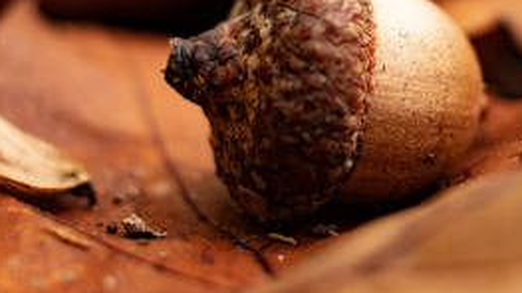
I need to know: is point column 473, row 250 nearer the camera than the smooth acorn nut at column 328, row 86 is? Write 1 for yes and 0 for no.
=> 1
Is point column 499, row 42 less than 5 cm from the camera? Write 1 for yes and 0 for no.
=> 0
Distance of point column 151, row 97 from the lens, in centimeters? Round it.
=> That's 12 cm.
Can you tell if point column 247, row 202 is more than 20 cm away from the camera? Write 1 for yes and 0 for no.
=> 0
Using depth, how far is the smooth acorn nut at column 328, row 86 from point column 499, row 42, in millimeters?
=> About 25 mm apart.
